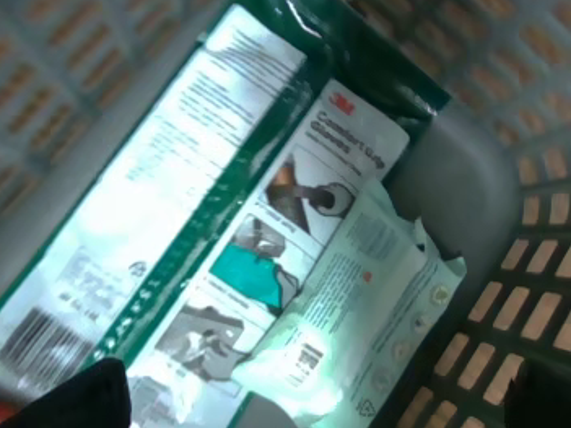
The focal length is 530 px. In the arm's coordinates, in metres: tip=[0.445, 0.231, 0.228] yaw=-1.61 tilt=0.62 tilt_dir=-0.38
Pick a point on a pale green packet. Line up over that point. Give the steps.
Pale green packet: at (378, 267)
Spot straight below the gripper: (228, 308)
Gap right in the image ~ 0.079 m
Gap up in the image ~ 0.022 m
Image right, in the arm's axes = (cos(yaw), sin(yaw)) = (cos(-1.61), sin(-1.61)) = (-0.039, -0.999)
Image up, in the arm's axes = (-sin(yaw), cos(yaw)) = (0.999, -0.039)
Move = gap right * image right + gap up * image up = 0.079 * (-0.039, -0.999) + 0.022 * (0.999, -0.039) = (0.019, -0.080) m
Goal = tip + move = (0.445, 0.231) + (0.019, -0.080) = (0.464, 0.151) m
Length of the move = sqrt(0.019**2 + (-0.080)**2) = 0.082 m
Lined up before moving (within 0.02 m)? 0.082 >= 0.02, so no
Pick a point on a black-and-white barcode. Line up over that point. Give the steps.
Black-and-white barcode: at (44, 352)
Spot straight below the gripper: (228, 308)
Gap right in the image ~ -0.090 m
Gap up in the image ~ -0.021 m
Image right, in the arm's axes = (cos(yaw), sin(yaw)) = (cos(-1.61), sin(-1.61)) = (-0.039, -0.999)
Image up, in the arm's axes = (-sin(yaw), cos(yaw)) = (0.999, -0.039)
Move = gap right * image right + gap up * image up = -0.090 * (-0.039, -0.999) + (-0.021) * (0.999, -0.039) = (-0.017, 0.091) m
Goal = tip + move = (0.445, 0.231) + (-0.017, 0.091) = (0.428, 0.322) m
Length of the move = sqrt((-0.017)**2 + 0.091**2) = 0.093 m
Lined up before moving (within 0.02 m)? 0.093 >= 0.02, so no
